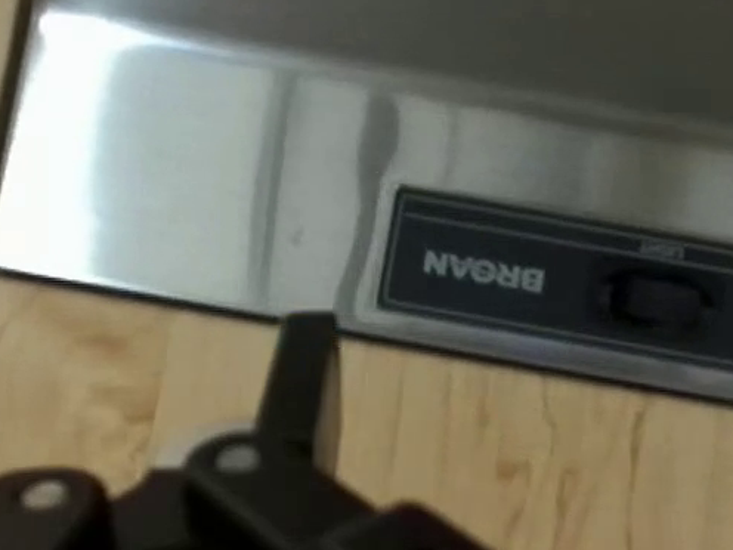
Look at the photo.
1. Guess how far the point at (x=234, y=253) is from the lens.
The camera is separated from the point at (x=234, y=253) by 0.268 meters.
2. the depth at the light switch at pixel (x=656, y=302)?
The image puts the light switch at pixel (x=656, y=302) at a depth of 0.258 meters.
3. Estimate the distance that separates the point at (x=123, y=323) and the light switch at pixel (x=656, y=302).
The Euclidean distance from the point at (x=123, y=323) to the light switch at pixel (x=656, y=302) measures 0.131 meters.
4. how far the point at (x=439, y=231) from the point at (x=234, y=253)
The Euclidean distance from the point at (x=439, y=231) to the point at (x=234, y=253) measures 0.051 meters.
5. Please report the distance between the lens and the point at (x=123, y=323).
The distance between the lens and the point at (x=123, y=323) is 0.272 meters.
